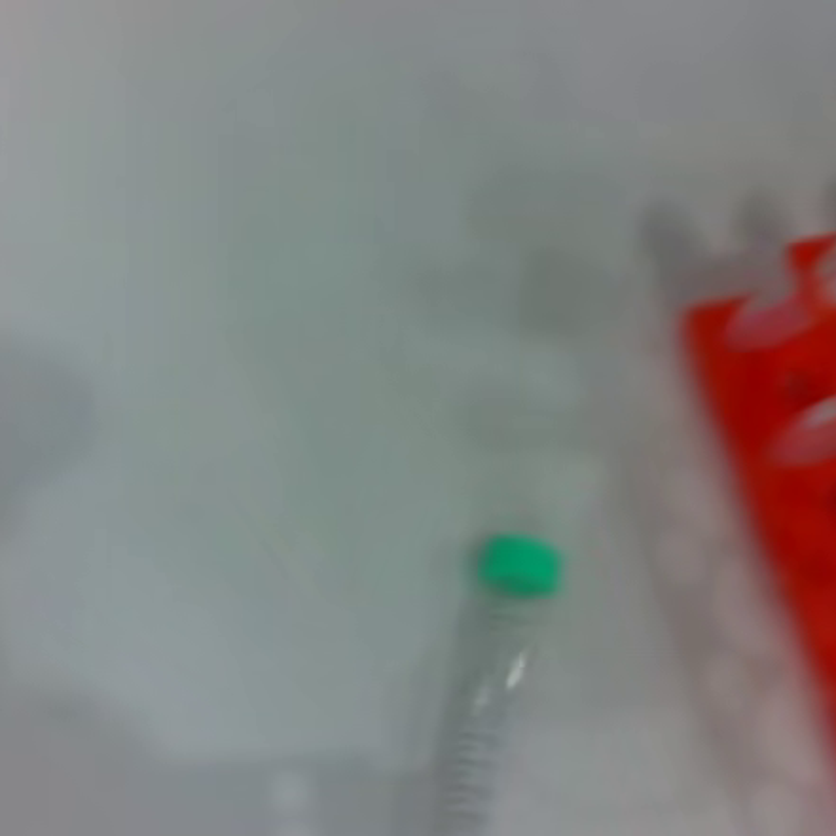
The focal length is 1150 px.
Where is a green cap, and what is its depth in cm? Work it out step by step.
Location: (516, 563)
Edge pixels: (476, 566), (560, 566)
Size in pixels = 560 − 476 = 84 px
Physical size ≈ 2.4 cm
Distance = focal length × physical size / size in pixels = 1150 × 2.4 / 84 = 32.9 cm
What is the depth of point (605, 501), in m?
0.337
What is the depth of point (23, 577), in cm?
27.8
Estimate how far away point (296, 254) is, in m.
0.324
